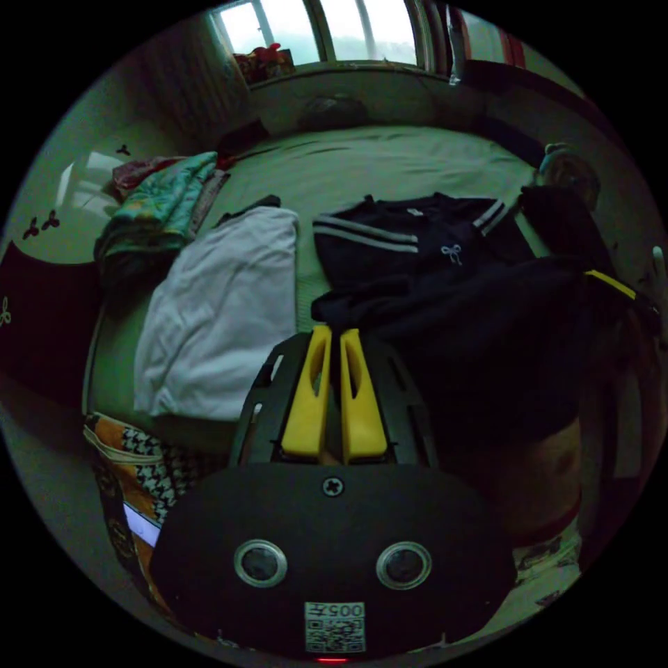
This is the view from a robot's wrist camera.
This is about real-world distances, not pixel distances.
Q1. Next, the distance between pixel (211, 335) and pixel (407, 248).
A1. It's about 0.434 m.

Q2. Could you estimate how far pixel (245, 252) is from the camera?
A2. Roughly 0.364 m from the viewpoint.

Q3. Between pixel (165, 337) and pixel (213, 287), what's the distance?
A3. Around 0.150 m, point to point.

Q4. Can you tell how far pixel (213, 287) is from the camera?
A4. It's about 0.355 m away.

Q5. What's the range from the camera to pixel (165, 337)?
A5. Close to 0.312 m.

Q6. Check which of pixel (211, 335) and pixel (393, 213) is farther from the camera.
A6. Pixel (393, 213).

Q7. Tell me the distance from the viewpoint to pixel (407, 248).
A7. Depth: 0.368 m.

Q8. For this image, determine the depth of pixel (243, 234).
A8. About 0.382 m.

